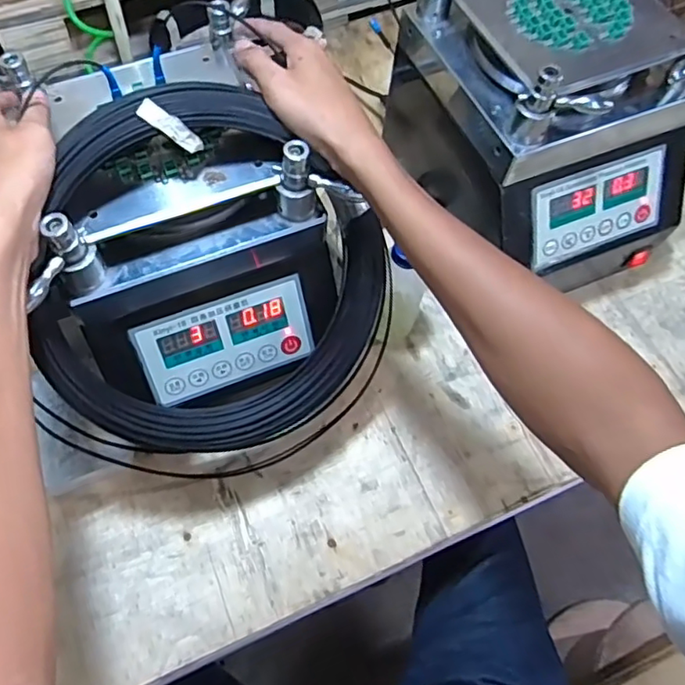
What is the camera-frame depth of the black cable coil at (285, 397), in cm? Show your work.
Opposite edges: (32, 352), (389, 281)
Actual size across the view ≈ 29.7 cm
Apparent size = √((389 − 32)² + (352 − 281)²) = 364 px
Focal length ≈ 580 px
Distance = focal length × actual size ÷ apparent size = 580 × 29.7 ÷ 364 = 47.3 cm
